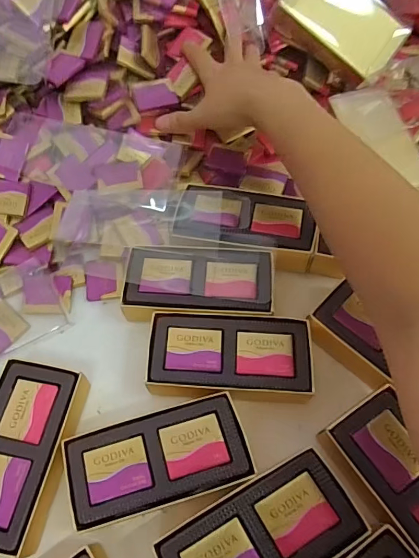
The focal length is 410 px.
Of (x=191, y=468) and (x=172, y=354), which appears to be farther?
(x=172, y=354)

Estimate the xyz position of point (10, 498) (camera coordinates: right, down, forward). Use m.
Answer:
(-0.123, 0.137, 0.240)

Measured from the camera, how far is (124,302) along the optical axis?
0.308m

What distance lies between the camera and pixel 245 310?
30.7cm

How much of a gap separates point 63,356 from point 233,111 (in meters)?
0.238

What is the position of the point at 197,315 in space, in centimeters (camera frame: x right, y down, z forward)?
(-0.9, 2.7, 30.4)

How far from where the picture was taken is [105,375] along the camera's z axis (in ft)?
1.017

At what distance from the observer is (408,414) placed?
20.9 cm

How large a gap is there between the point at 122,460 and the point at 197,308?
11.8 centimetres

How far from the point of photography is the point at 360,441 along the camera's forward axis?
25.9 centimetres

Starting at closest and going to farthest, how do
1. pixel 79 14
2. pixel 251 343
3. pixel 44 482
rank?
pixel 44 482 → pixel 251 343 → pixel 79 14

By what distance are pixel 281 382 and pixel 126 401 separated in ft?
0.382

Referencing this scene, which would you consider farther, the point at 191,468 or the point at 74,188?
the point at 74,188

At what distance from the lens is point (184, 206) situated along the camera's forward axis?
1.145ft

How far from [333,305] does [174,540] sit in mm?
188

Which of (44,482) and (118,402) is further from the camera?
(118,402)

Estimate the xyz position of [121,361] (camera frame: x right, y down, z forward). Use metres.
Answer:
(-0.069, 0.065, 0.315)

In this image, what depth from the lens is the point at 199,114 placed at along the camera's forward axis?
1.221ft

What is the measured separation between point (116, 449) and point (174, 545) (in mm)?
66

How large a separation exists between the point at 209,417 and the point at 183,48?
354mm

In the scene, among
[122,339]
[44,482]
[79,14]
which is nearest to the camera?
[44,482]

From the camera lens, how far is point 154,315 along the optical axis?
0.988ft

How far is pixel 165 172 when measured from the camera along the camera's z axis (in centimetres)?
37.2
